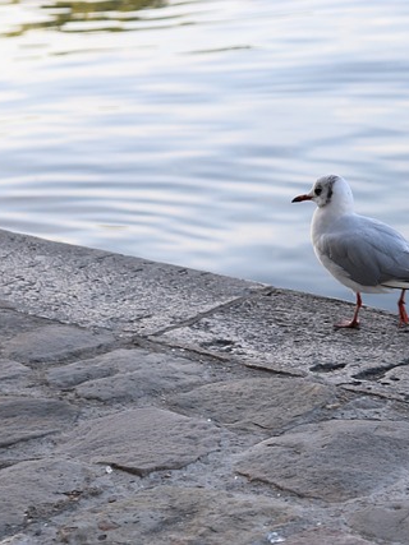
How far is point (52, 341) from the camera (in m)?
3.96
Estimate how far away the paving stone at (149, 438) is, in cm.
321.7
